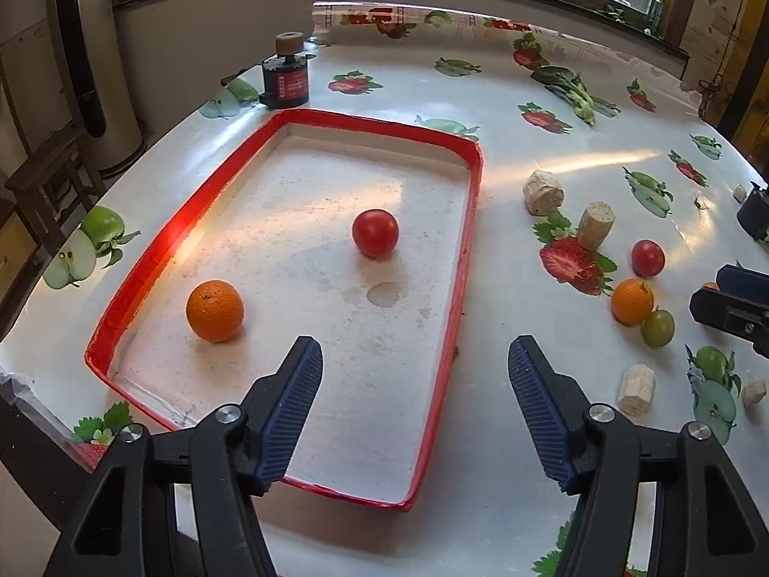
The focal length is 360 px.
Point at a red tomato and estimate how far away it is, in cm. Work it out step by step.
Location: (375, 231)
Edges: (375, 209), (375, 257)
Apparent size = 257 - 209 = 48 px
Physical size: about 3.2 cm
Depth = focal length * physical size / apparent size = 360 * 3.2 / 48 = 24.0 cm
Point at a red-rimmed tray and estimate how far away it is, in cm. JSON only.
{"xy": [268, 222], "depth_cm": 26.3}
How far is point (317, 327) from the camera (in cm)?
20.9
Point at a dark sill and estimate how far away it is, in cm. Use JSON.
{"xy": [651, 41], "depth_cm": 103.5}
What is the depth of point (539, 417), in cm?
8.3
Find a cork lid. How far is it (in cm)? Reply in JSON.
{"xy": [288, 41], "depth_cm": 34.4}
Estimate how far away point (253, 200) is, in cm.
27.8
